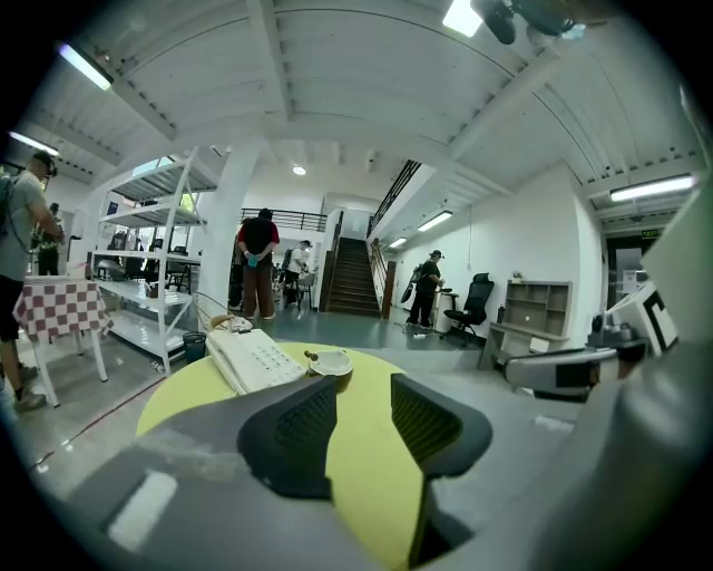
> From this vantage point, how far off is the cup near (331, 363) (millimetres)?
349 millimetres
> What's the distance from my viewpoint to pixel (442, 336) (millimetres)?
2296 millimetres
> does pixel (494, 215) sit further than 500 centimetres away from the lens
no
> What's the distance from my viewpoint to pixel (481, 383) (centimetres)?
145.9 centimetres
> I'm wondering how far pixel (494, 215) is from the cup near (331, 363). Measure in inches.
121.1 inches
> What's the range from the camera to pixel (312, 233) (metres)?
6.057 metres
